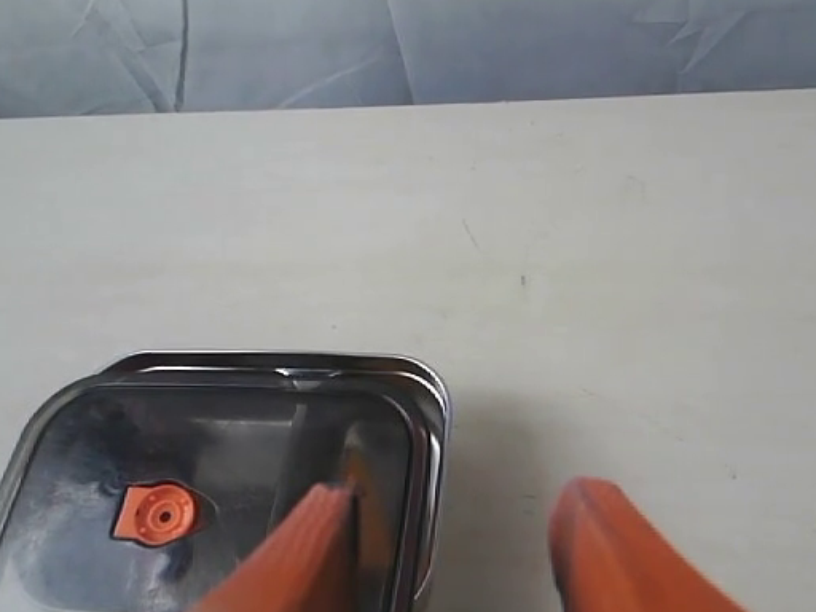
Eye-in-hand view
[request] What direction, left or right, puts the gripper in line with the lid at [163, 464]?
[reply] left
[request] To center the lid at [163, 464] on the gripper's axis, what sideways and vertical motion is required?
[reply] left: 156 mm; down: 139 mm
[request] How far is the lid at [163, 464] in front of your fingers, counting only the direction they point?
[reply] 263 mm
